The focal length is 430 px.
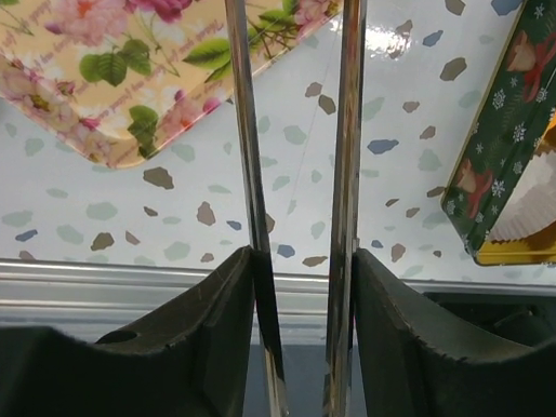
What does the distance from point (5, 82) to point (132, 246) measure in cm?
13.0

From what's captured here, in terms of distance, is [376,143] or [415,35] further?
[376,143]

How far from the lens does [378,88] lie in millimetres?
240

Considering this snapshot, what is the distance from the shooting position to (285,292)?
347 millimetres

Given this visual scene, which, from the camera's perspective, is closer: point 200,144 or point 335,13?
point 335,13

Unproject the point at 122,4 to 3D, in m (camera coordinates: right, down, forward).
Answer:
(-0.071, -0.094, 0.199)

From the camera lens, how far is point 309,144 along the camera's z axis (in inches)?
10.27

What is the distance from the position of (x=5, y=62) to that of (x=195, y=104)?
0.09 m

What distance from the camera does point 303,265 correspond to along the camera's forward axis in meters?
0.33

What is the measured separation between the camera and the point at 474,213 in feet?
0.85

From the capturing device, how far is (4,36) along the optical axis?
20.5 cm

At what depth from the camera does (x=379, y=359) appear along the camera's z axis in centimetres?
9.2

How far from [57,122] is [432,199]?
0.24 m

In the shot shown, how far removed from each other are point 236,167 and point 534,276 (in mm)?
293

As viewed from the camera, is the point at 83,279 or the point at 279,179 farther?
the point at 83,279

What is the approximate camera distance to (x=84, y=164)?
0.26m

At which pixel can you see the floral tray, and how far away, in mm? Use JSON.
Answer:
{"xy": [116, 61], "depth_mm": 216}

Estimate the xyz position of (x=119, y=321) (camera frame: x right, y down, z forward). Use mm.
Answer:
(-126, 90, 349)
